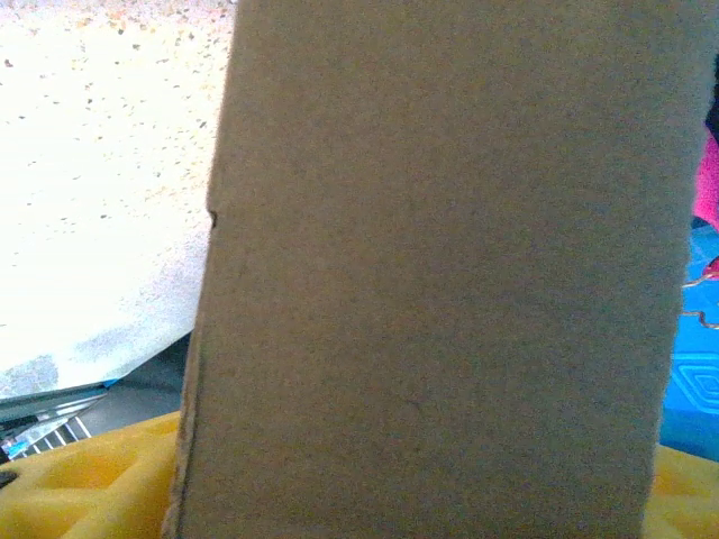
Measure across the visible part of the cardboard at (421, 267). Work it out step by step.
Actual size: about 5.8 cm
Edges: (211, 240), (679, 302)
Size in the image = sqrt((679 - 211)^2 + (302 - 240)^2) = 472 px
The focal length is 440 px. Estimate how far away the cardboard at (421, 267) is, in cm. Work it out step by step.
Distance = focal length * actual size / size in the image = 440 * 5.8 / 472 = 5.4 cm
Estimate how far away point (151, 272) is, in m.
0.352
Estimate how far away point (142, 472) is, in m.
0.064
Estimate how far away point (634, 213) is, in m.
0.053
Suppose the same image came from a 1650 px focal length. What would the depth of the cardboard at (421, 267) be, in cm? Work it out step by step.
Distance = focal length * actual size / size in the image = 1650 * 5.8 / 472 = 20.3 cm
